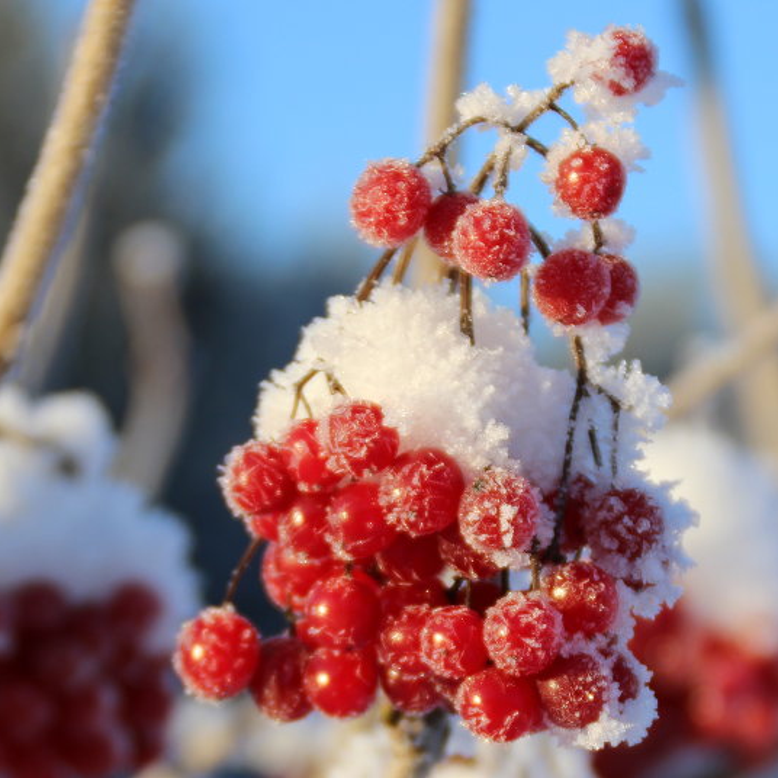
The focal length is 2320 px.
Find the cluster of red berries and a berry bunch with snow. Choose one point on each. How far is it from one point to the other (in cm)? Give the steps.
Cluster of red berries: at (423, 585), depth ≈ 28.8 cm
Berry bunch with snow: at (447, 491), depth ≈ 27.7 cm
Gap in the image plane ≈ 1.2 cm
Depth gap = 28.8 - 27.7 = 1.1 cm
Straight-line distance = sqrt(gap in the image plane^2 + depth gap^2) = sqrt(1.2^2 + 1.1^2) = 1.6 cm
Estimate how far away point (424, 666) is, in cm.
27.8
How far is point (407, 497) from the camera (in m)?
0.275
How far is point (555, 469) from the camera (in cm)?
28.6
